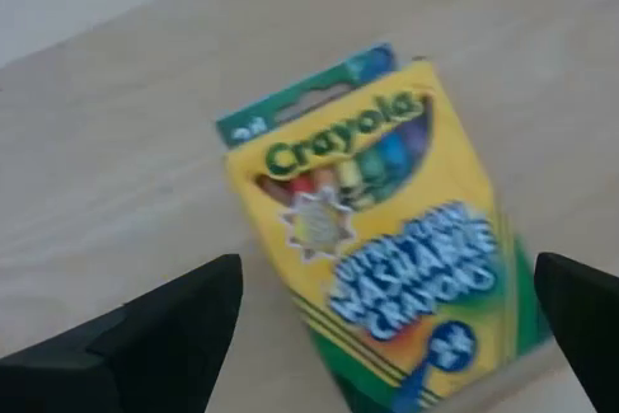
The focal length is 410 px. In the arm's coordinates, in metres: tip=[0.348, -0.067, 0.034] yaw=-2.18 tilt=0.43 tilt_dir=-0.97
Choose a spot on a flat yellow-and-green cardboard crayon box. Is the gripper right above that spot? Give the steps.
Flat yellow-and-green cardboard crayon box: pixel (376, 217)
Where the gripper would land: (378, 267)
Offset right in the image ≈ 0.001 m
Offset up in the image ≈ 0.015 m
Image right, in the arm's axes = (cos(yaw), sin(yaw)) = (cos(-2.18), sin(-2.18)) = (-0.572, -0.820)
Image up, in the arm's axes = (-sin(yaw), cos(yaw)) = (0.820, -0.572)
Move = offset right × image right + offset up × image up = 0.001 × (-0.572, -0.820) + 0.015 × (0.820, -0.572) = (0.012, -0.009) m
New position = tip + move = (0.348, -0.067) + (0.012, -0.009) = (0.360, -0.076) m
Distance to move = √(0.012² + (-0.009)²) = 0.015 m
Lined up (within 0.02 m)? 0.015 < 0.02, so yes
